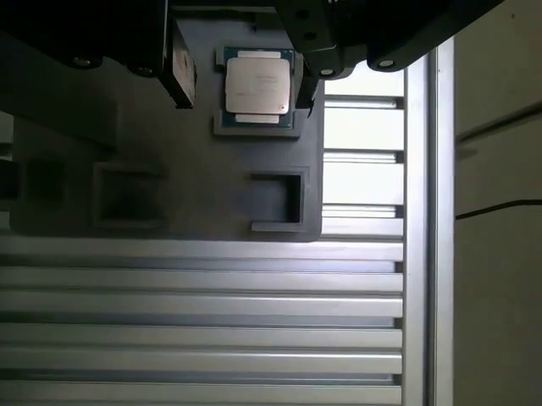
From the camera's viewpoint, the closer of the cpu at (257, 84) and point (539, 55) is the cpu at (257, 84).
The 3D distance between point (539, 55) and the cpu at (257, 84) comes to 1310 mm.
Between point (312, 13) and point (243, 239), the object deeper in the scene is point (243, 239).
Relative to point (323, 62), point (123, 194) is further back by 124 mm.
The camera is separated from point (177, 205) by 231 mm.
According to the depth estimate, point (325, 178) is 240 mm from the camera.
